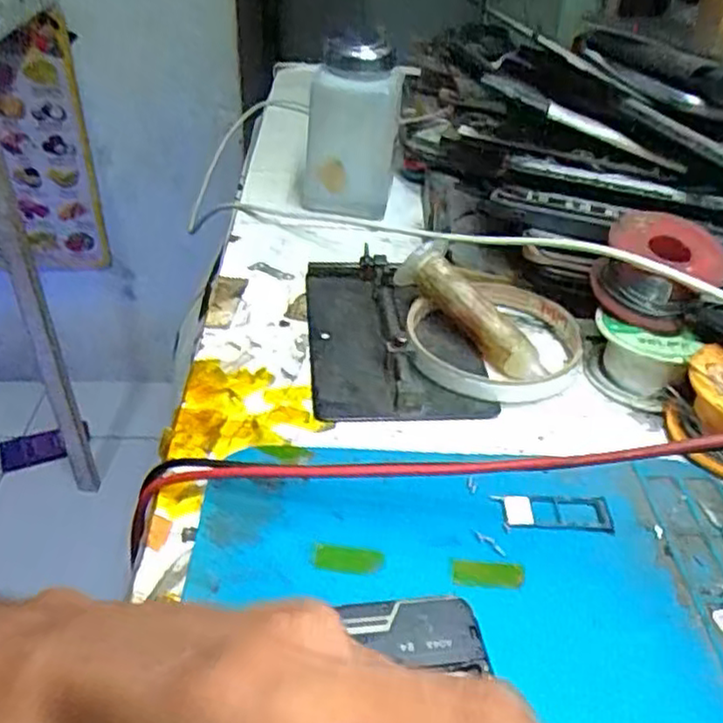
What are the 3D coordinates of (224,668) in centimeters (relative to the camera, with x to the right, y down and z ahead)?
(-2.3, 5.2, 11.8)

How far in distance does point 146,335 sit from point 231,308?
1352 millimetres

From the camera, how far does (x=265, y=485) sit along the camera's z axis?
0.258 metres

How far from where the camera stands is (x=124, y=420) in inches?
64.99

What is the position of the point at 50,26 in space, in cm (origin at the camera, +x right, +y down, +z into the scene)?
(-57.3, -61.7, 128.6)

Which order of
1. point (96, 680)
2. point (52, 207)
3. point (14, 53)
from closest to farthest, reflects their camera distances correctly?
point (96, 680) → point (14, 53) → point (52, 207)

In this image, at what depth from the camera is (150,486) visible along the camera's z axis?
25.5 centimetres

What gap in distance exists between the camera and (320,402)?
295 millimetres

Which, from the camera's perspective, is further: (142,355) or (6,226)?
(142,355)

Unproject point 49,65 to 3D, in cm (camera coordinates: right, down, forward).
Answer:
(-59.2, -56.0, 132.4)

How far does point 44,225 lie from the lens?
155.0cm

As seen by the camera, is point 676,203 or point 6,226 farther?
point 6,226

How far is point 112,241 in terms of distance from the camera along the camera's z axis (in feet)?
5.114

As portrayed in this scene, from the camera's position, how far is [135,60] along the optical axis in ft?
4.720

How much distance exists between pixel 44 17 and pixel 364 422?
1.322m

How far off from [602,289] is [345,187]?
0.192 metres

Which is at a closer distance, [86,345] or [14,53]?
[14,53]

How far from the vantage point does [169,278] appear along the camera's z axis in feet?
5.092

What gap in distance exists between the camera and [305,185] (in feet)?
1.527

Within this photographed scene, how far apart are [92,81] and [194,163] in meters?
0.266

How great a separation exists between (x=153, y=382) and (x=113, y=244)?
1.108ft

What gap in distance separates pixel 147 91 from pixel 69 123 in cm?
17.1

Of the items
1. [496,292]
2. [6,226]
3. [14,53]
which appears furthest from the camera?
[14,53]
